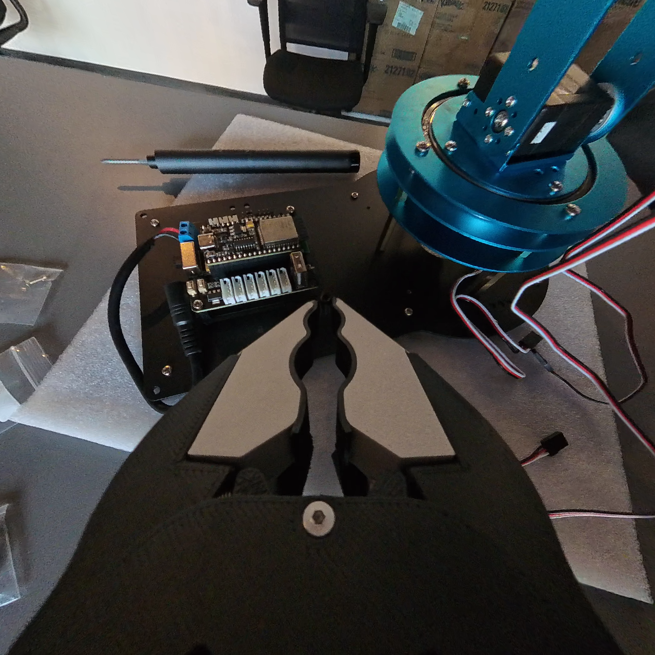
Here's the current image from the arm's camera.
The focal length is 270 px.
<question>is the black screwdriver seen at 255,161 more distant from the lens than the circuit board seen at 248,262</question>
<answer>Yes.</answer>
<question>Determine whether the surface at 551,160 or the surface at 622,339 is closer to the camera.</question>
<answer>The surface at 551,160.</answer>
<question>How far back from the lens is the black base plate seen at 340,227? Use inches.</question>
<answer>About 7.7 in.</answer>
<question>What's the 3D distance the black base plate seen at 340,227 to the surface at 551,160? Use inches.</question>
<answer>Roughly 4.6 in in a straight line.</answer>
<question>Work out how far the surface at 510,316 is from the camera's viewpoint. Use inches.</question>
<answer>That's 7.1 in.</answer>
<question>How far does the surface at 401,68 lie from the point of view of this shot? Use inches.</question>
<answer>The depth is 73.3 in.</answer>
